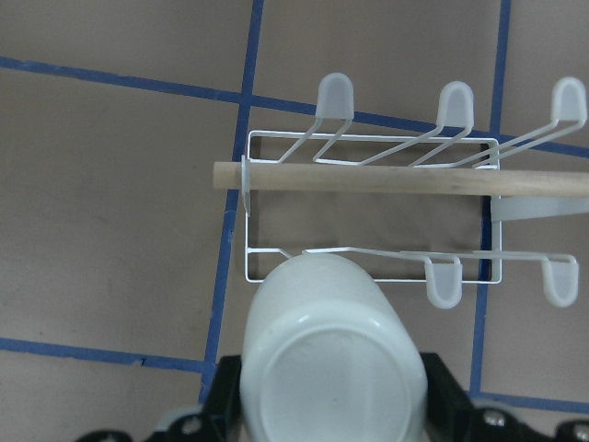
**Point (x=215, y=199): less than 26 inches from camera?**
yes

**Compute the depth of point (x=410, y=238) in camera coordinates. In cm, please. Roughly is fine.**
about 39 centimetres

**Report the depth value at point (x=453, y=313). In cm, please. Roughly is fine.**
about 39 centimetres

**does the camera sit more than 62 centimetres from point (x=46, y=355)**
no

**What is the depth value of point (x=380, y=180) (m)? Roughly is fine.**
about 0.21 metres

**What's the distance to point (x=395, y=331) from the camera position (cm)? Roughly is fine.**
about 13 centimetres

